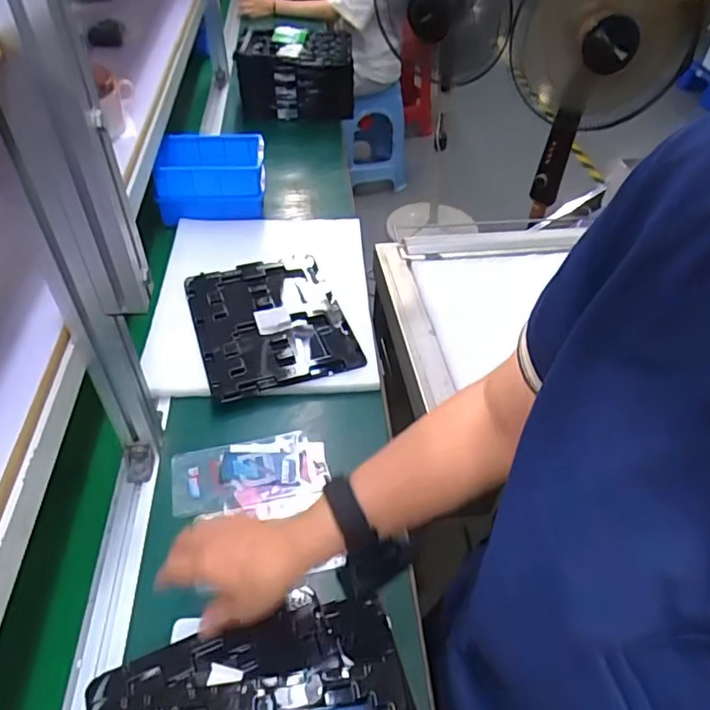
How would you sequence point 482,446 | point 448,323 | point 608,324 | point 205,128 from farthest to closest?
point 205,128 → point 448,323 → point 482,446 → point 608,324

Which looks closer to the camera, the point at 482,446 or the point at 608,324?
the point at 608,324

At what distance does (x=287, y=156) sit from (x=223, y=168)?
343mm

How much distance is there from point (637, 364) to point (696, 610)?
10.1 cm

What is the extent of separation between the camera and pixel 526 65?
4.533ft

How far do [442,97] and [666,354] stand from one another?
1812 mm

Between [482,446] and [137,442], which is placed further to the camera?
[137,442]

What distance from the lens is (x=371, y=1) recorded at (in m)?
1.803

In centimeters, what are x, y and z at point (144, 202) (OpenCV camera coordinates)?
(-38.4, -27.9, 104.0)

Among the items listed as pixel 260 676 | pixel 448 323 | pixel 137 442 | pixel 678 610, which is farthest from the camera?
pixel 448 323

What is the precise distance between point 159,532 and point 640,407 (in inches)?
21.92

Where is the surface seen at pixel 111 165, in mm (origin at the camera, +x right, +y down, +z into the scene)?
(-203, -158, 474)

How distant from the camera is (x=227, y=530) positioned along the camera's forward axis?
50.4 cm

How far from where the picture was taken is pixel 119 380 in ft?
2.077

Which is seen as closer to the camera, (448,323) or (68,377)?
(68,377)

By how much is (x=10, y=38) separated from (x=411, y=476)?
417 mm

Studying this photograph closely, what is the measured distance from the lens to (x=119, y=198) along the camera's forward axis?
1.630ft

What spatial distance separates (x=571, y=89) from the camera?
1.480m

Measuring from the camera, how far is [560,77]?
151.7 centimetres

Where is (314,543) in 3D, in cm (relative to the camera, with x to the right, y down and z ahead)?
(-3.3, 15.1, 46.5)

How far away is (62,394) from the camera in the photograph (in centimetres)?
58.9

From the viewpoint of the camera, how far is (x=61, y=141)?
0.433 m

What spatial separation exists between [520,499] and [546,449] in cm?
3.4
